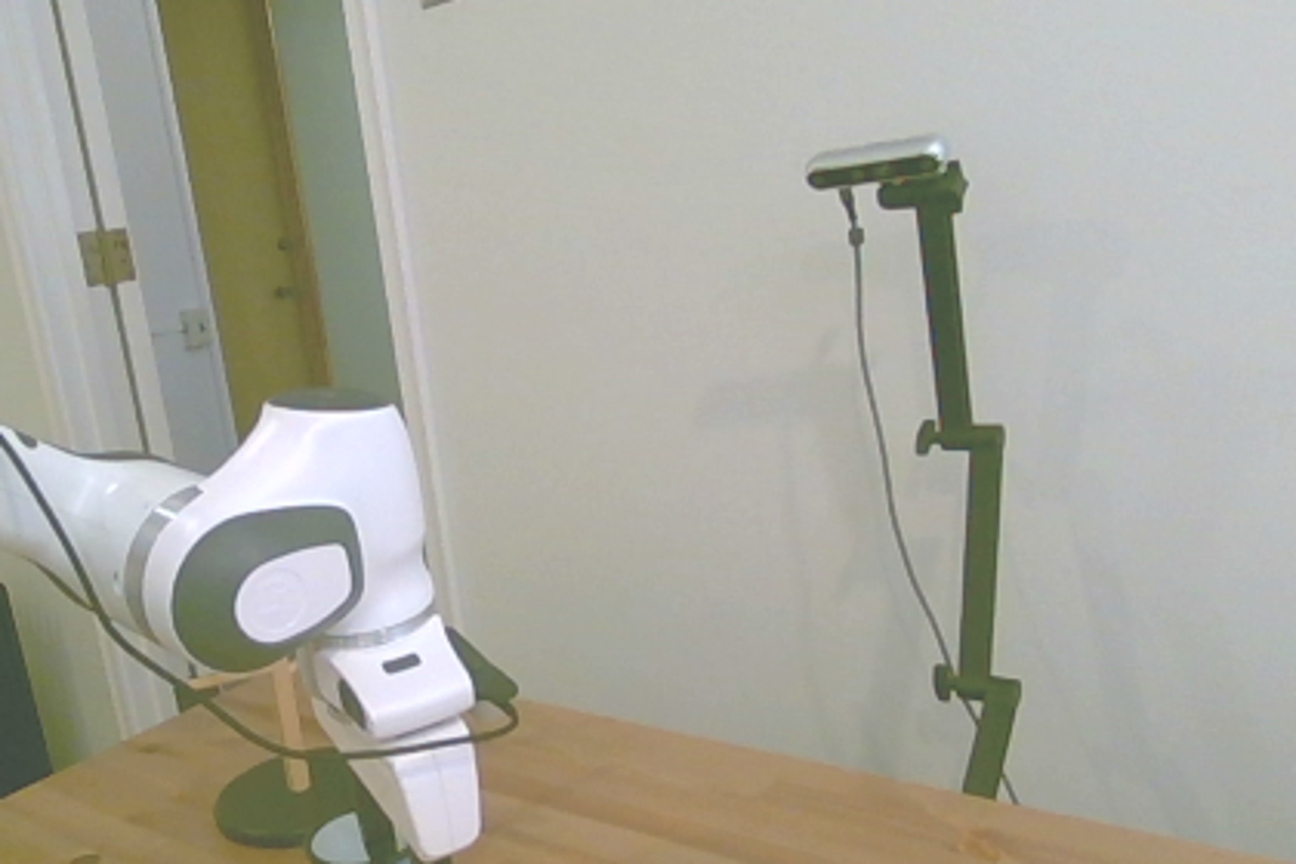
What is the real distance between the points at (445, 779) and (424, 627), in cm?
8.8
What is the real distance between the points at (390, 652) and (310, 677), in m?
0.06
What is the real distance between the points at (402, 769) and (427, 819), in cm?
3.3
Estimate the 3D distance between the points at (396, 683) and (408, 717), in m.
0.02
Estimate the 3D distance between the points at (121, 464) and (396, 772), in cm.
23.1
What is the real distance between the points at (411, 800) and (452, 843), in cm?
3.8
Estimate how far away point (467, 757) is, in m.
0.67
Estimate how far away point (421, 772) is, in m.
0.66
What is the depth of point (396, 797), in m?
0.69
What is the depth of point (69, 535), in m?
0.66
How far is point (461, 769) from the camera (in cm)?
66.8
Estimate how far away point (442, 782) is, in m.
0.66
